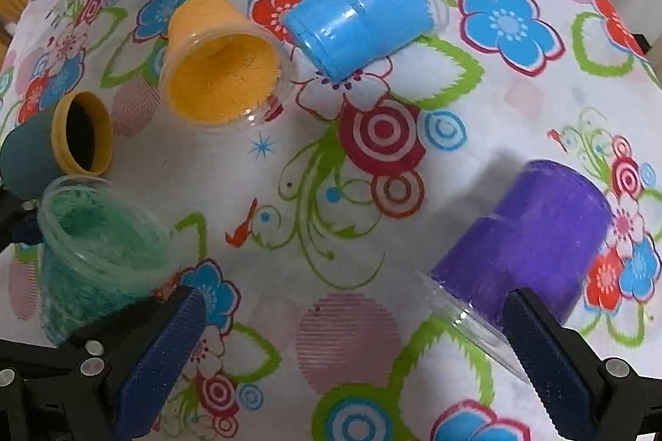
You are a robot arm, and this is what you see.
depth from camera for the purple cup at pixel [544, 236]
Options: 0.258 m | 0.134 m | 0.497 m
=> 0.134 m
